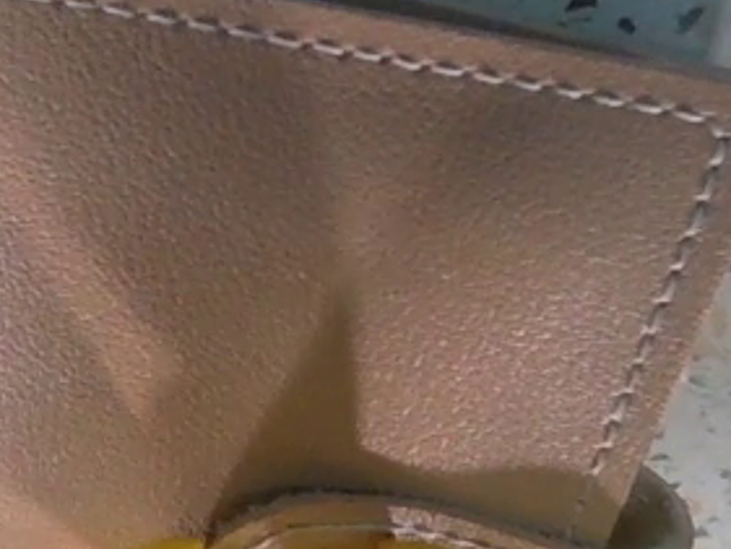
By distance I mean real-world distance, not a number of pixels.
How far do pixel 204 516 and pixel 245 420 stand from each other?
0.011 meters

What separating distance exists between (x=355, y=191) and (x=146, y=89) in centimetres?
1.7

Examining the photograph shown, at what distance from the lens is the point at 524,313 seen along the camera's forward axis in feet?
0.266

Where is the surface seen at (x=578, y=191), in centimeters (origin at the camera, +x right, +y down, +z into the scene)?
(1.6, -0.6, 7.7)

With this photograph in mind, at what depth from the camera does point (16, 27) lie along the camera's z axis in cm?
7.0

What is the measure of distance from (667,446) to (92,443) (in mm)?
59

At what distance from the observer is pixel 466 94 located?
0.239 ft

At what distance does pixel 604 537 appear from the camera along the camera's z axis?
0.299 feet

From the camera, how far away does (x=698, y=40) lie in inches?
3.55

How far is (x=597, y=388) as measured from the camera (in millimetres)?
84

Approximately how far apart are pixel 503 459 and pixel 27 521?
0.138 feet

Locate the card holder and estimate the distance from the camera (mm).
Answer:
[277,310], 80 mm

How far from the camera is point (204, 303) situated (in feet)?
0.262

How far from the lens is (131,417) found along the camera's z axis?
0.084 m

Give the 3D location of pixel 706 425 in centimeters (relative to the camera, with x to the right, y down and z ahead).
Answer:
(3.5, 1.5, 10.8)
